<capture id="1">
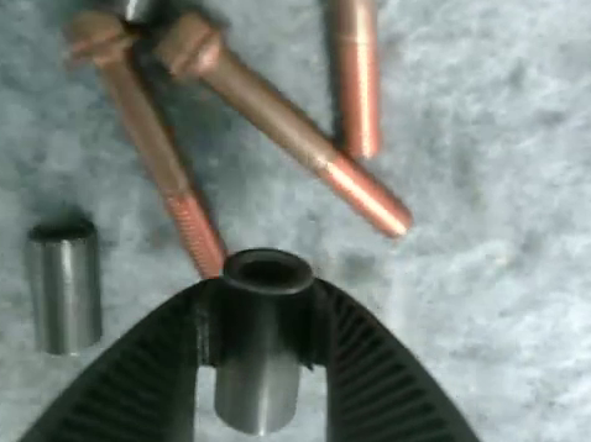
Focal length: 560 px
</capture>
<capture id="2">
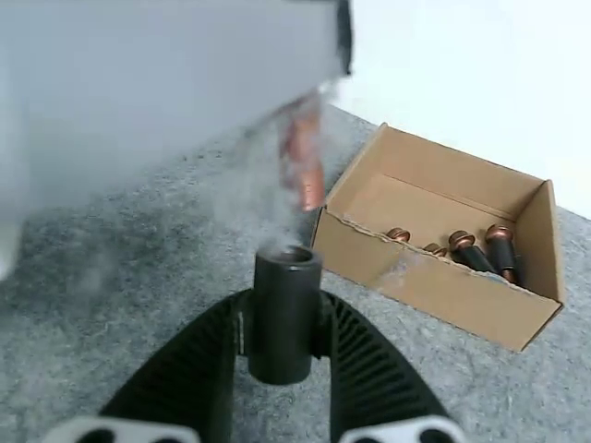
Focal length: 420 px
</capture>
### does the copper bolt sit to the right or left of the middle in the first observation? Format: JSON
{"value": "left"}

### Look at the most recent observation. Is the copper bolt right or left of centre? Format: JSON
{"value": "right"}

